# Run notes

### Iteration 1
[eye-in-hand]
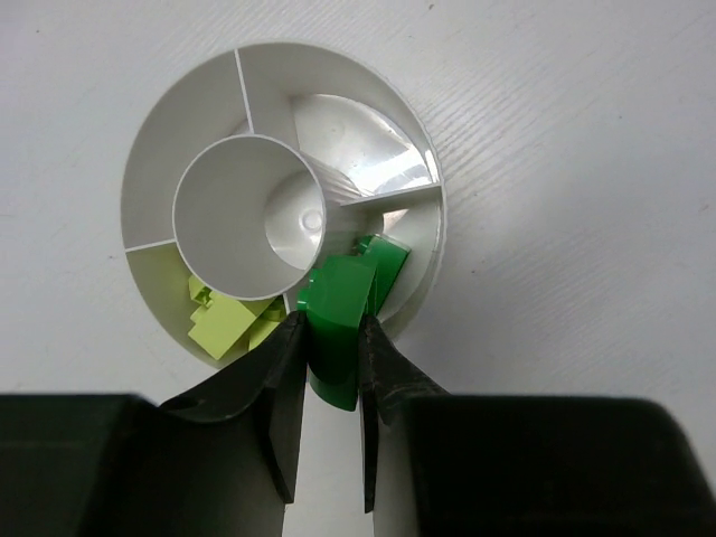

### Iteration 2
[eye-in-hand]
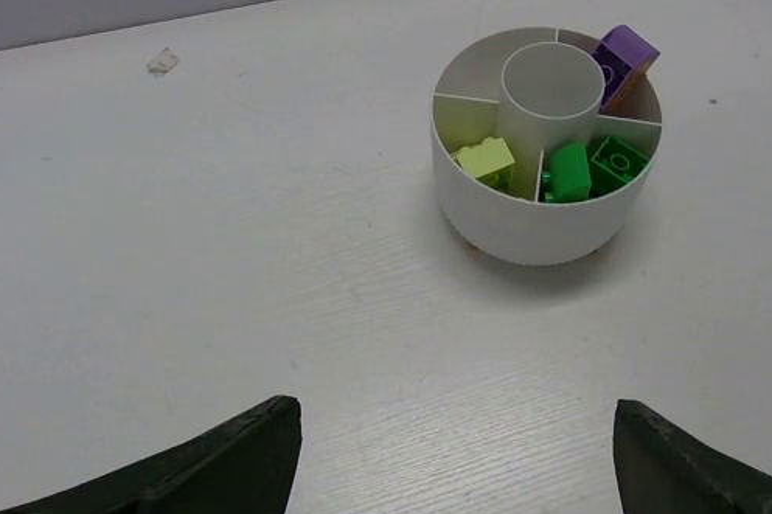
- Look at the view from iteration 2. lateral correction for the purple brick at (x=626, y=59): Right.
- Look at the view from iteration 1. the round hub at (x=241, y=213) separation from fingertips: 3.8 inches.
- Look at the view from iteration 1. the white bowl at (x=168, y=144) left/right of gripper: Left.
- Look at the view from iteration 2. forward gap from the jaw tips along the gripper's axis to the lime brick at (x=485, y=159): 9.4 inches.
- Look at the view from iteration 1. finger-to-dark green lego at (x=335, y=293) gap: 0.5 inches.
